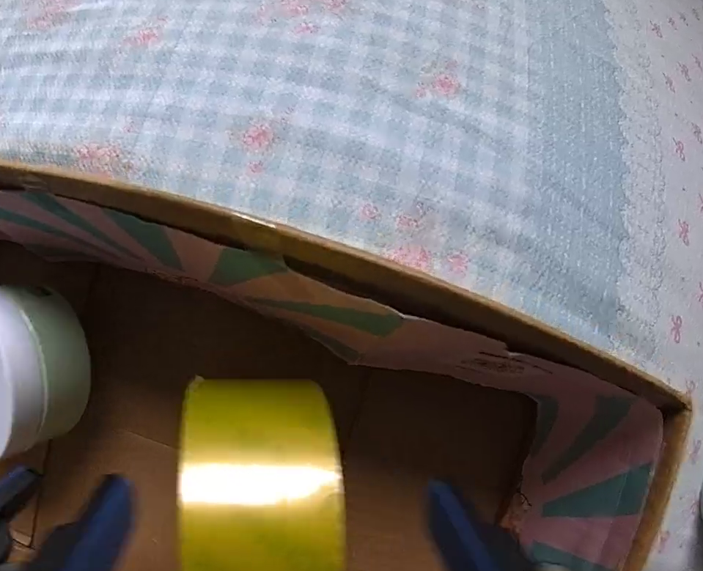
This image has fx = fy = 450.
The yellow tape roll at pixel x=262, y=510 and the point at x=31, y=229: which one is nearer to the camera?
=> The yellow tape roll at pixel x=262, y=510.
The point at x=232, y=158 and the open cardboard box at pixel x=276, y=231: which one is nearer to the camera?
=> The open cardboard box at pixel x=276, y=231.
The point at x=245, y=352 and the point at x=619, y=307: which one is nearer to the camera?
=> The point at x=245, y=352.
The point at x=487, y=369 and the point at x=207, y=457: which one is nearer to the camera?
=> The point at x=207, y=457.
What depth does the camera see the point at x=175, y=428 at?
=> Around 18.1 cm.
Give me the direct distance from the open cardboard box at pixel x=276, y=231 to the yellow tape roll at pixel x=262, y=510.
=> Around 7.0 cm.
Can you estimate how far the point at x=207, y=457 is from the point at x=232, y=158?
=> Around 14.5 cm.
